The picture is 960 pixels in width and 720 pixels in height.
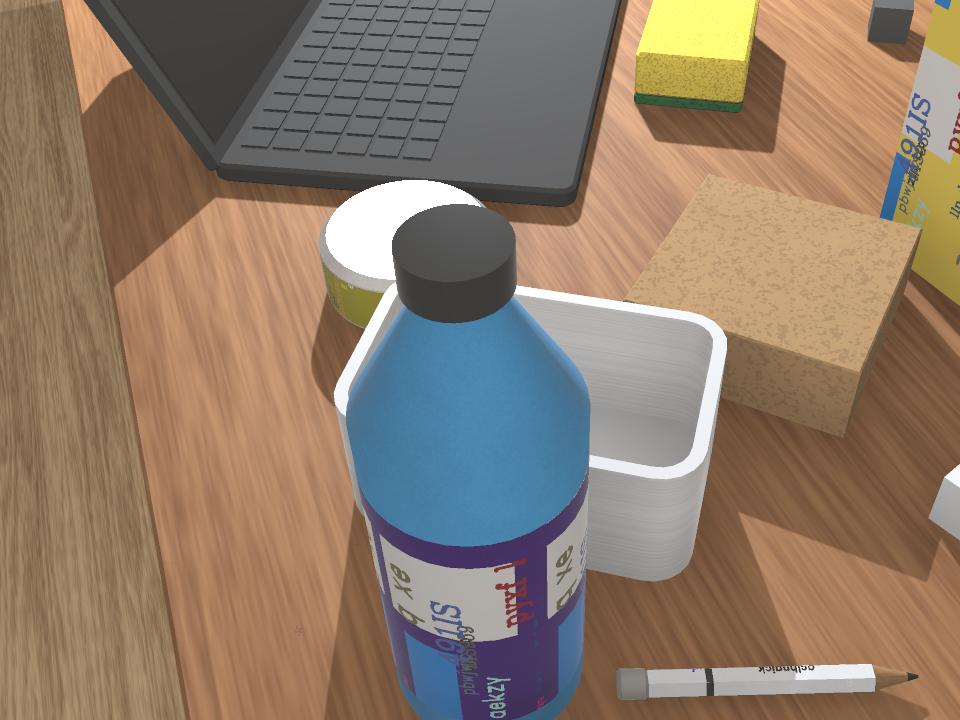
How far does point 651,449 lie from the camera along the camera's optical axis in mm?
458

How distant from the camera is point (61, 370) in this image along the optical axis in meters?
1.59

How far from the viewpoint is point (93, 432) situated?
1.50 m

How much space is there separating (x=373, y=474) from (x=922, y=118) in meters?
0.34

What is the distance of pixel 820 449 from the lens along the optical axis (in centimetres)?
45.7

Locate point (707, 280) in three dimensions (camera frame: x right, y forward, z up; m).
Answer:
(0.099, 0.477, 0.035)

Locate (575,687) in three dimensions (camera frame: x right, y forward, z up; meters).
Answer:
(0.033, 0.383, -0.115)

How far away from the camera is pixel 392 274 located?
498 millimetres

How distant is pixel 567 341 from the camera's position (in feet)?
1.49

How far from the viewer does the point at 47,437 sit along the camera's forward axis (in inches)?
58.84

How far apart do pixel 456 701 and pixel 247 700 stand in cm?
8.3

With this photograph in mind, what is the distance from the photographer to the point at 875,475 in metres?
0.45

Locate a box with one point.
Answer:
(785, 294)

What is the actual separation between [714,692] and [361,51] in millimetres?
467

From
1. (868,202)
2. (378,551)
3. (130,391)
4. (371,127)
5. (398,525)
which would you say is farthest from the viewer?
(371,127)

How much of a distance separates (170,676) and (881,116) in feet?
3.17

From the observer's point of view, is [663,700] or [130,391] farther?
[130,391]

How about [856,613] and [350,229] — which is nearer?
[856,613]

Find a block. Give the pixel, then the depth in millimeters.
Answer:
[890, 21], 679 millimeters
